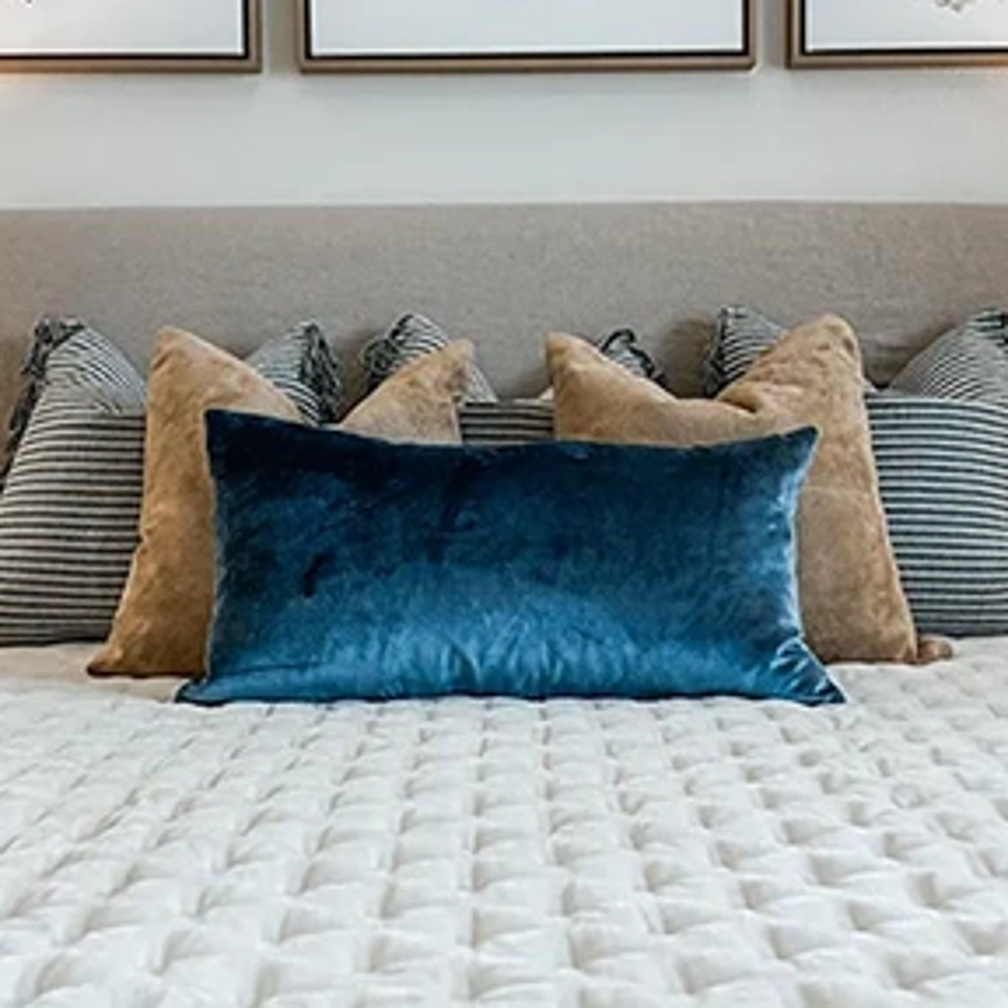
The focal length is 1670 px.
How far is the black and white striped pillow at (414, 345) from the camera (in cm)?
236.1
